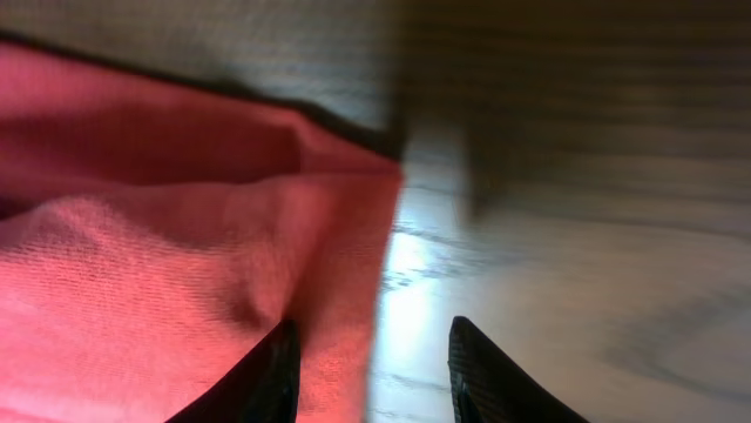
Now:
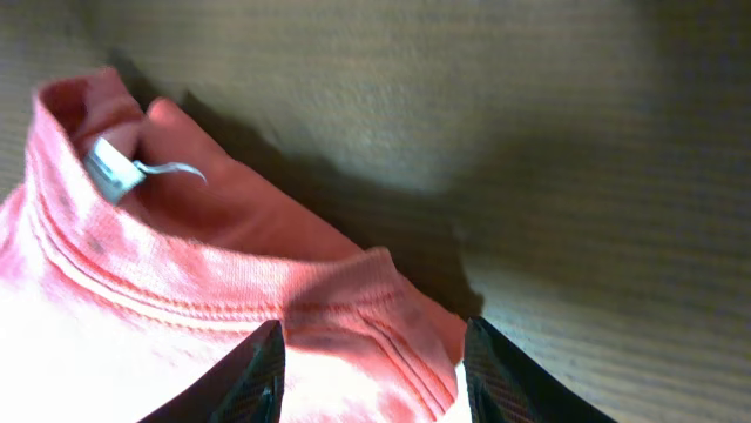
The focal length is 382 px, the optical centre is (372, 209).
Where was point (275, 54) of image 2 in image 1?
out of view
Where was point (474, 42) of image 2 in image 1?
out of view
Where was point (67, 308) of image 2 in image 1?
out of view
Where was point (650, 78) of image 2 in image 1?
out of view
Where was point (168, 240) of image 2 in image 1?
out of view
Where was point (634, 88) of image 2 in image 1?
out of view
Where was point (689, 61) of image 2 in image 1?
out of view
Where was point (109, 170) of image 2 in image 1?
out of view
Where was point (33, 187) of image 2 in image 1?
out of view
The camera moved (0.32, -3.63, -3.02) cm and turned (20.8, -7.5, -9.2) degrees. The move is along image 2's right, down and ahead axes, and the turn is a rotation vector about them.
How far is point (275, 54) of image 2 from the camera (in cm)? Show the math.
Match in image 1: out of view, so can't triangulate
Depth by eye: about 14.0 cm
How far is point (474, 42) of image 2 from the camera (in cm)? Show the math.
Match in image 1: out of view, so can't triangulate
Depth by eye: about 11.9 cm
